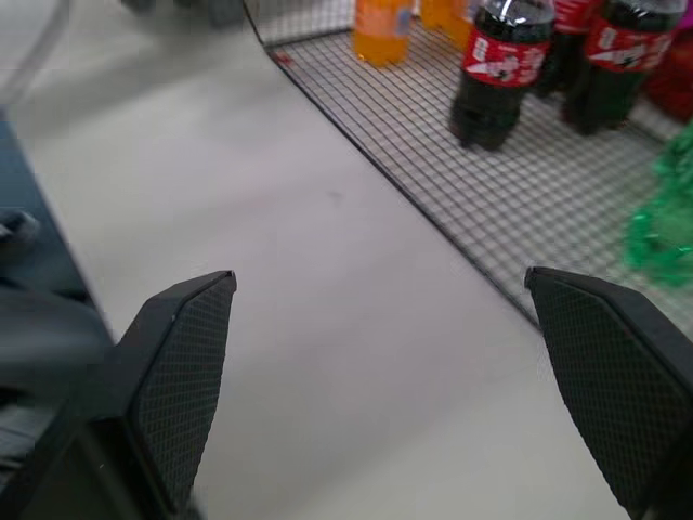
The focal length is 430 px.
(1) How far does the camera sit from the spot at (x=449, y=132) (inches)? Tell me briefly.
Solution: Roughly 15.9in from the viewpoint.
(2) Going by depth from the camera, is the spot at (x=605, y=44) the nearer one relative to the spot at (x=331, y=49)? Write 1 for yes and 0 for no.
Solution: 1
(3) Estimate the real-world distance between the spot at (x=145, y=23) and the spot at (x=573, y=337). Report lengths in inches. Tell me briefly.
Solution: About 22.9in, straight-line.
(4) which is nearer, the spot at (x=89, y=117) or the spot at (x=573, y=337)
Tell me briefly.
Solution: The spot at (x=573, y=337), it seems.
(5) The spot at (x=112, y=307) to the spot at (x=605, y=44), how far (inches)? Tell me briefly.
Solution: Around 16.6in.
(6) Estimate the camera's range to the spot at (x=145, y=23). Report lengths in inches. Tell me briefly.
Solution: Somewhere near 19.7in.
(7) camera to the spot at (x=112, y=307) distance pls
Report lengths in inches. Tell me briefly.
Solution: Estimated at 10.4in.
